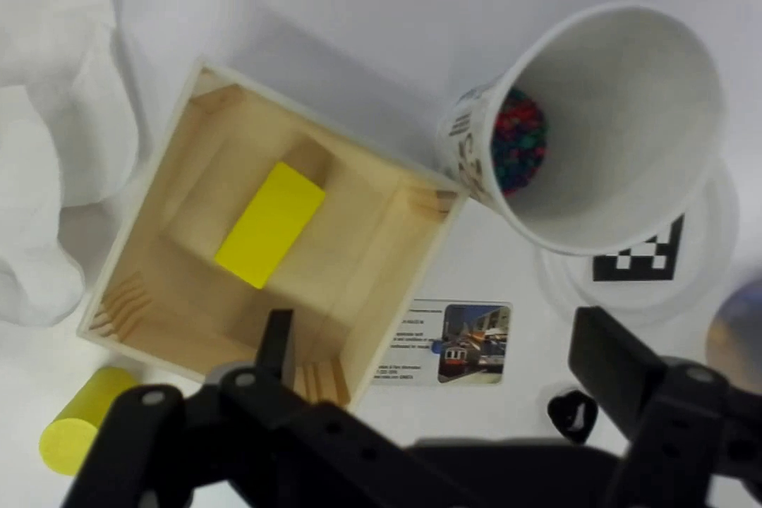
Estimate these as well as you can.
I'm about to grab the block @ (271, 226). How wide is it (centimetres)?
roughly 2.9 centimetres
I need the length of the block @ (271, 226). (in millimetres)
I make the block @ (271, 226) about 61 millimetres.
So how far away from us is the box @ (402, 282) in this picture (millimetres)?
It's 252 millimetres away.
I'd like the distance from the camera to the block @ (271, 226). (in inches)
Approximately 10.1 inches.
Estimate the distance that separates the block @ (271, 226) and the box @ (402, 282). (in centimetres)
About 7.1 centimetres apart.
